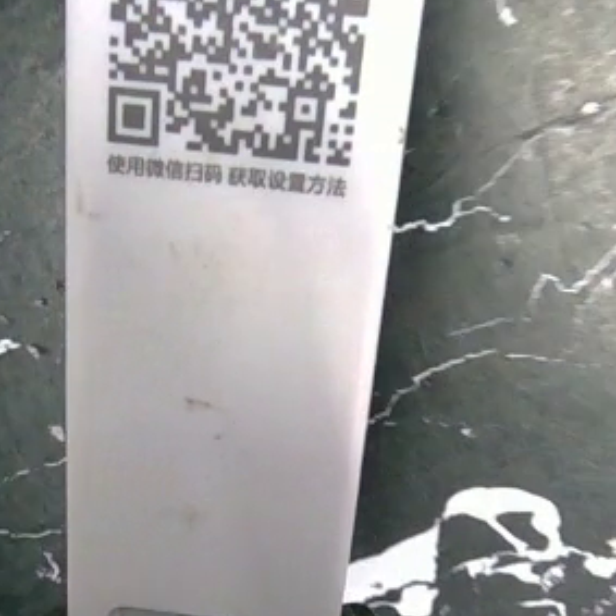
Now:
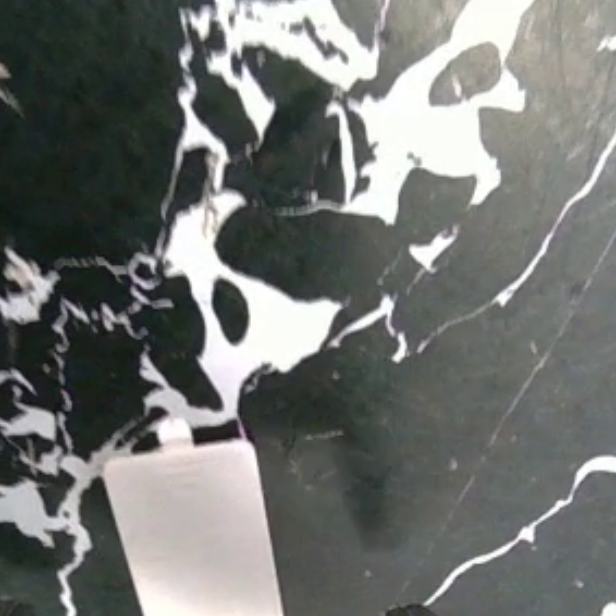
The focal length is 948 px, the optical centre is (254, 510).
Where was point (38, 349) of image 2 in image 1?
[590, 596]
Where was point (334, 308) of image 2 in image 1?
out of view
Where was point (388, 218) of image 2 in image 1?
out of view
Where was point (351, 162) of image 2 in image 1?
out of view
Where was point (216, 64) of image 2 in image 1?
out of view
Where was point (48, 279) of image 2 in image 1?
out of view
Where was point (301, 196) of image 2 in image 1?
out of view
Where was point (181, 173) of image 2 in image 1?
out of view
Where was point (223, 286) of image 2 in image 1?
out of view
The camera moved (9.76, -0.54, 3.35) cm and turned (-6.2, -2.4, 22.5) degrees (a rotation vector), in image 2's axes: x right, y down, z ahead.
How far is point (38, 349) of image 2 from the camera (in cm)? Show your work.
Same point in image 1: (590, 596)
Lens distortion: small
Without the rotation = (590, 596) rotated by (6.2, 2.4, -22.5) degrees = (623, 351)
Disparity in x = 623 − 38 = 585 px
Pixels from centre = 623 − 254 = 369 px
Depth = (focal length × move right − pixels from centre × move ahead) ÷ disparity = (948 × 9.76 − 369 × 3.35) ÷ 585 = (9252.48 − 1236.15) ÷ 585 = 8016.33 ÷ 585 = 13.7 cm
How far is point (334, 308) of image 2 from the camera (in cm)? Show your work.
Same point in image 1: out of view, so can't triangulate
Depth ≈ 13.4 cm
